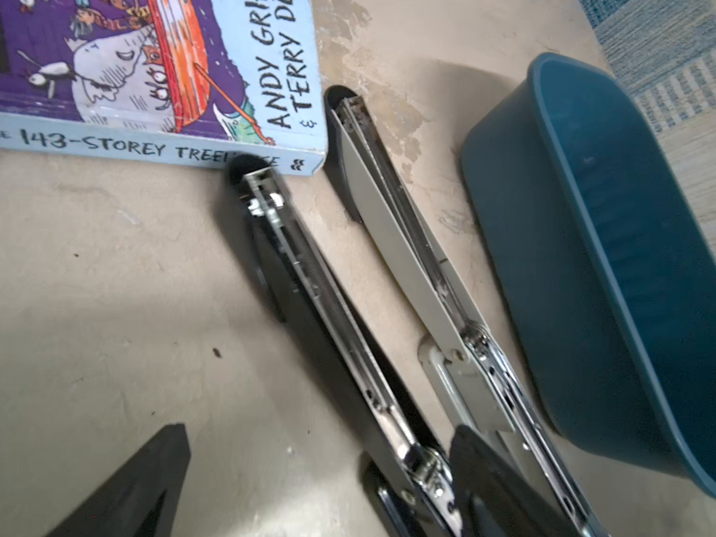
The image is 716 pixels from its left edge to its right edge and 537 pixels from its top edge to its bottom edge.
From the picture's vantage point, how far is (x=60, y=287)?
101 mm

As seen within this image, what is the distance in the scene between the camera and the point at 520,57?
364mm

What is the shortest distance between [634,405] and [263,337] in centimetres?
18.2

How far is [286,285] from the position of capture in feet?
0.406

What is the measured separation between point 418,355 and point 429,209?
9.1 centimetres

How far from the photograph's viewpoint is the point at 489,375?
165mm

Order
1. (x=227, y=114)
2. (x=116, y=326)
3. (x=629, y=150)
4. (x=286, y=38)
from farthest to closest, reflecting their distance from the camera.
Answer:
(x=629, y=150) > (x=286, y=38) > (x=227, y=114) > (x=116, y=326)

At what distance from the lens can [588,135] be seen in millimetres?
298

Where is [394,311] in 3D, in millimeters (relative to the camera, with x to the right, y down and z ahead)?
(18, 22, 180)

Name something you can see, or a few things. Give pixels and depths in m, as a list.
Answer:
- tub (568, 283): 0.190 m

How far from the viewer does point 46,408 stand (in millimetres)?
92

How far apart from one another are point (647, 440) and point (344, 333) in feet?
0.523

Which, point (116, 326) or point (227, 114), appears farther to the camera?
point (227, 114)

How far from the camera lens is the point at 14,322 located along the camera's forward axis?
9.2 cm

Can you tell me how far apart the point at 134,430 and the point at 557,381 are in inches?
8.68

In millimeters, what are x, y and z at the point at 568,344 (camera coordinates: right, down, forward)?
(116, 40, 196)

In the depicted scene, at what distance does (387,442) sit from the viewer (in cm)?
13.0

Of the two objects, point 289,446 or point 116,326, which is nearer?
point 116,326
